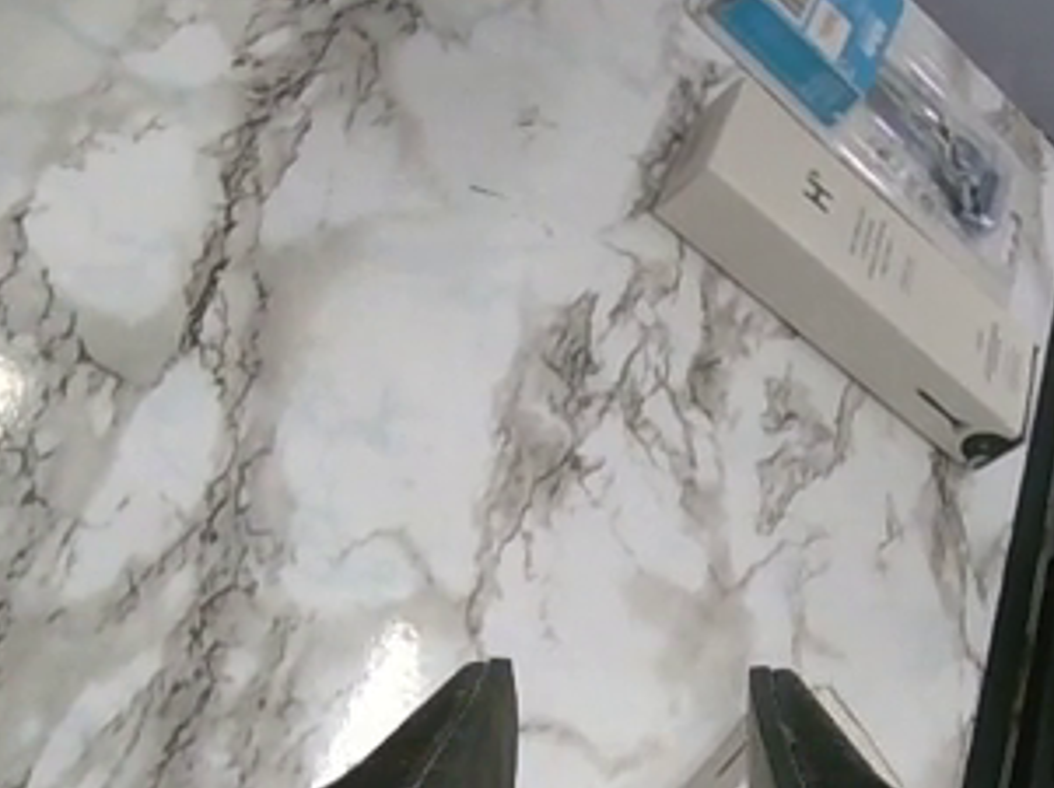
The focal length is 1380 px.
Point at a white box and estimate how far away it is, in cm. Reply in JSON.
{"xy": [761, 194], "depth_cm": 48.7}
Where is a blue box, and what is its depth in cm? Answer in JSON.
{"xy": [800, 1], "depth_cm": 56.7}
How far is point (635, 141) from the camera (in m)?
0.507
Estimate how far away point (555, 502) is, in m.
0.427
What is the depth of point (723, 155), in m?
0.483
